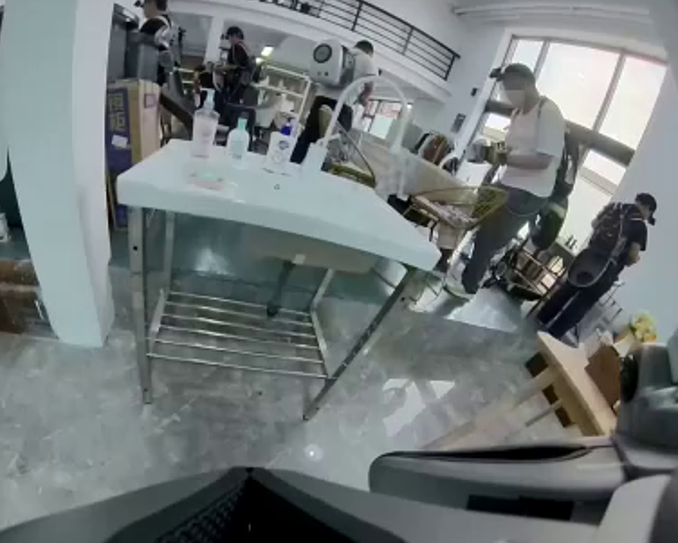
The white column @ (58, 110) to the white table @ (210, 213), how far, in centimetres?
about 55.5 centimetres
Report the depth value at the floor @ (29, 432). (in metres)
about 0.417 metres
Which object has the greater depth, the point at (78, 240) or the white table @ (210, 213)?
the point at (78, 240)
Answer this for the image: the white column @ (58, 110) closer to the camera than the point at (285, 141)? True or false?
true
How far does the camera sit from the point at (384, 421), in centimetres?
about 127.5 centimetres
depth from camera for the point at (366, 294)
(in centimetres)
about 151.2 centimetres
